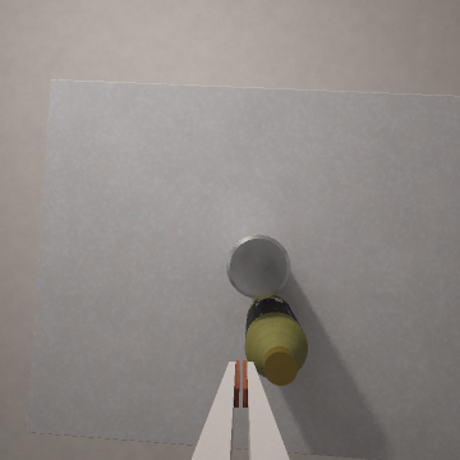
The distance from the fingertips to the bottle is 19.1 cm.
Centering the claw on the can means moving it 1.7 cm right and 1.2 cm up.
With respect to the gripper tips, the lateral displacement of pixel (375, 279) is 18.9 cm right.
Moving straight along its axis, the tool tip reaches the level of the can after 19.4 cm.
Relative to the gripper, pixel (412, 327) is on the right.
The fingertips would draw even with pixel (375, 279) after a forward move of 30.9 cm.
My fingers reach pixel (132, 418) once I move 15.8 cm left, 22.2 cm down and 31.8 cm forward.
